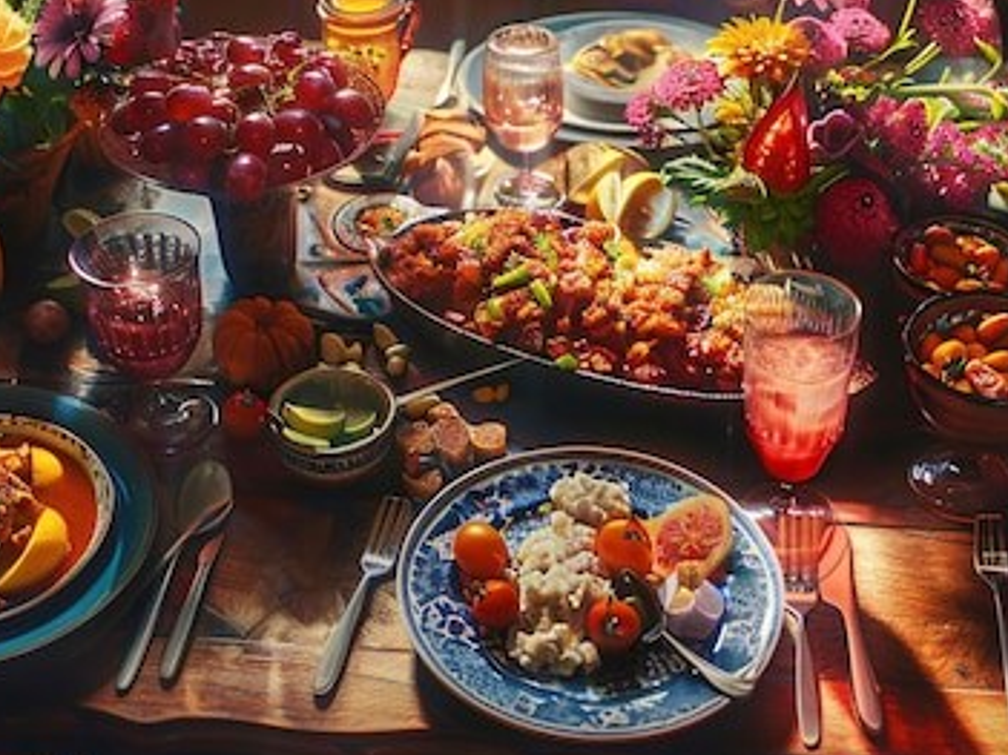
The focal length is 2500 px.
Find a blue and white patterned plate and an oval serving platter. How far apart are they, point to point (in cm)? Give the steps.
Blue and white patterned plate: pixel (616, 684), depth ~ 167.9 cm
Oval serving platter: pixel (501, 348), depth ~ 192.4 cm
Gap in the image plane ~ 23.6 cm
Depth gap = 192.4 - 167.9 = 24.5 cm
Distance = sqrt(gap in the image plane**2 + depth gap**2) = sqrt(23.6**2 + 24.5**2) = 34.0 cm
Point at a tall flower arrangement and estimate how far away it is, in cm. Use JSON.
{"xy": [937, 93], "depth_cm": 193.6}
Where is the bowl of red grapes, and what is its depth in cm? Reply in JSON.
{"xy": [245, 116], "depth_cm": 192.5}
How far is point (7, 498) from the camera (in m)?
1.786
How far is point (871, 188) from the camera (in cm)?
193.0
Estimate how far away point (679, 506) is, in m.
1.790
